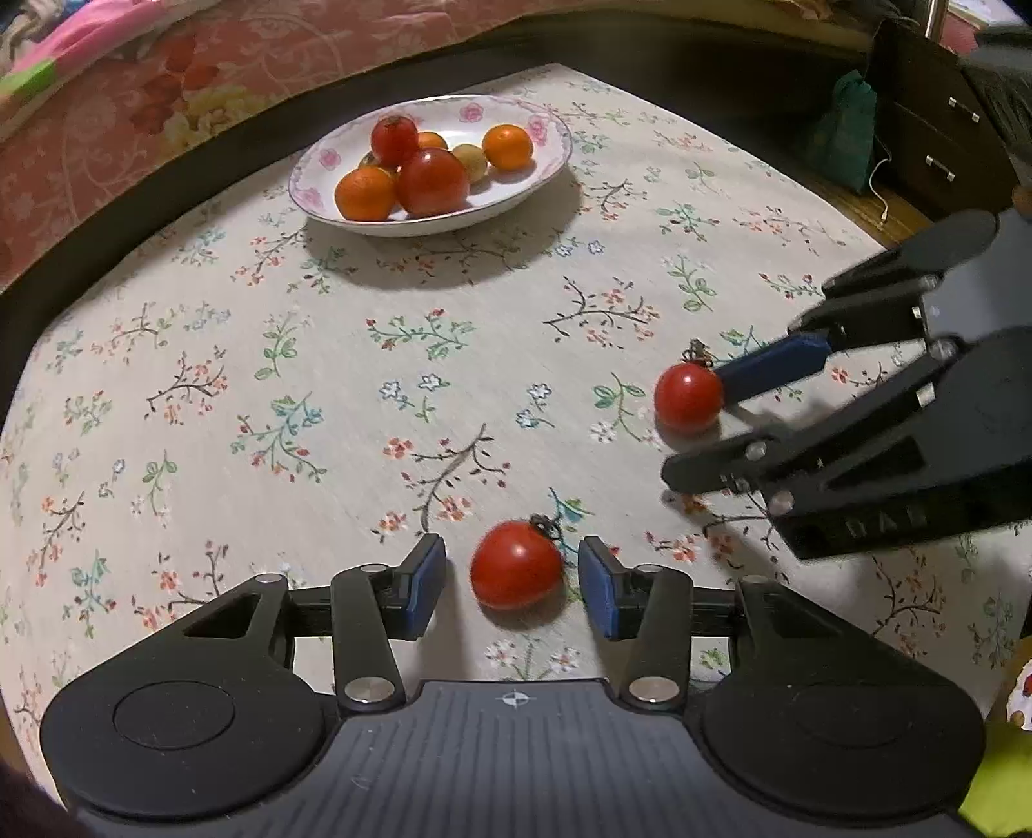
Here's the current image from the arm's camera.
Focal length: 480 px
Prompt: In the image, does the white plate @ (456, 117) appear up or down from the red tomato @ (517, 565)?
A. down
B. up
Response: B

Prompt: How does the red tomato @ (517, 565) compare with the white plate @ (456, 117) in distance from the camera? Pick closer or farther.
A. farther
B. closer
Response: B

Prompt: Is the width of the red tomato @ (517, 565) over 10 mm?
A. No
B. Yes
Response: B

